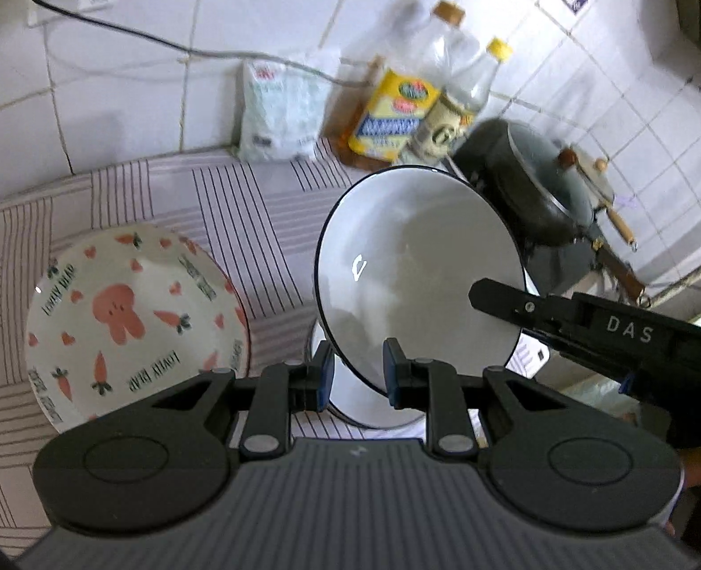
distance camera to the spot at pixel [99, 166]: 0.28 meters
which farther the spot at pixel [529, 82] or the spot at pixel [455, 393]: the spot at pixel [529, 82]
distance camera to the spot at pixel [107, 59]: 0.18 meters
viewer distance to the spot at pixel [606, 247]: 0.42 meters
